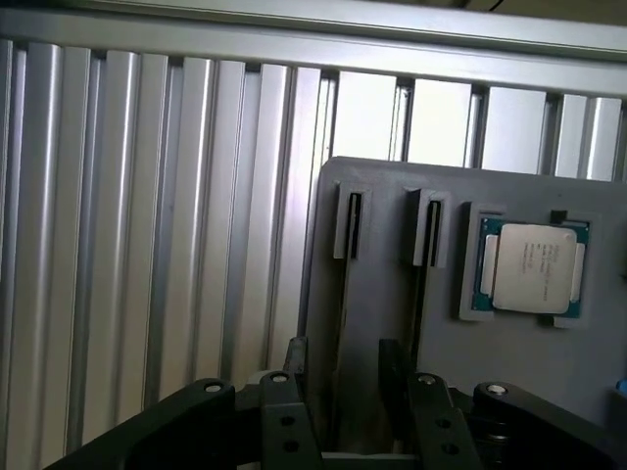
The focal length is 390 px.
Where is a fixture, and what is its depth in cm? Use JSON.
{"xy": [510, 361], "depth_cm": 19.9}
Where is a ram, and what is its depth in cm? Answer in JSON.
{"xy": [340, 313], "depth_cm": 19.6}
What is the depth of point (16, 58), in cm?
19.9
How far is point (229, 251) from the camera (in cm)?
20.6
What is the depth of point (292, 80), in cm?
20.2
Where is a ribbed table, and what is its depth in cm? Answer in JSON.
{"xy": [147, 244], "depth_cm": 20.4}
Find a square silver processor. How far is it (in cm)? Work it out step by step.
Pixel: (529, 267)
Edge pixels: (530, 311), (540, 225)
Apparent span = sqrt((540 - 530)^2 + (311 - 225)^2) = 87 px
True span: about 4.2 cm
Depth = focal length * true span / apparent span = 390 * 4.2 / 87 = 18.8 cm
